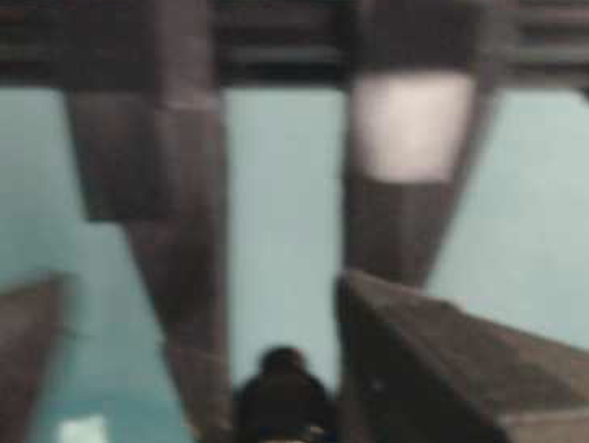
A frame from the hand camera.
1. How far back from the surface at <516, 407> is the surface at <469, 289> along the optical axis? Answer in a sentence.
I'd say 0.222m.
2. Depth to the surface at <484, 339>, please. Tell me briefly.
Somewhere near 0.108m.
3. How far apart are the surface at <571, 285> and the surface at <484, 339> in real space, point to point? Tell me briefly.
Around 0.218m.
